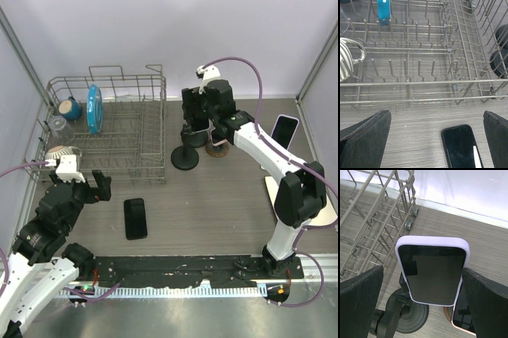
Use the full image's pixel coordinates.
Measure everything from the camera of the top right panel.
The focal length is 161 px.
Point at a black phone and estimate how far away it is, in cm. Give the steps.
Position in the image: (464, 159)
Opposite edges: (448, 164), (480, 156)
Span in pixels = √((480 - 448)² + (164 - 156)²) = 33 px
Actual span ≈ 7.6 cm
Distance = focal length · actual span / span in pixels = 161 · 7.6 / 33 = 37.1 cm
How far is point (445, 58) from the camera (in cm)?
46.4
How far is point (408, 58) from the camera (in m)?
0.438
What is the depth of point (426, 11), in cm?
51.6
